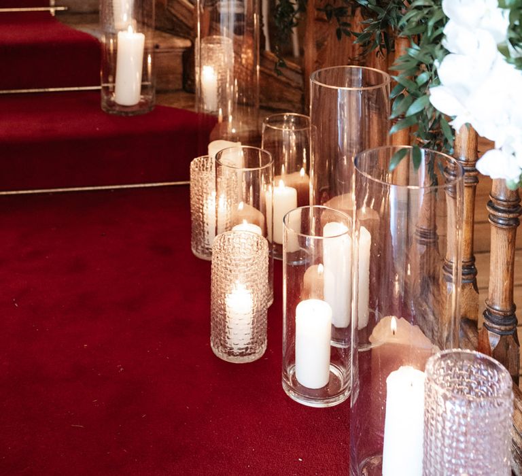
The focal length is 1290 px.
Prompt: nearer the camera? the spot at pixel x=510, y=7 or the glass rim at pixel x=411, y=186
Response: spot at pixel x=510, y=7

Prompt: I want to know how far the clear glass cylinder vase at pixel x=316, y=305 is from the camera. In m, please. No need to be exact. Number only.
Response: 2.0

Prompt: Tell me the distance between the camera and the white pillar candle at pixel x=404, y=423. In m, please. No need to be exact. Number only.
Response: 1.7

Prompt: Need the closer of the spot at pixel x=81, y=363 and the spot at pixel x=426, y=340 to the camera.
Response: spot at pixel x=426, y=340

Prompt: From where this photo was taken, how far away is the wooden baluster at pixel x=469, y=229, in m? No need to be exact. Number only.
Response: 2.0

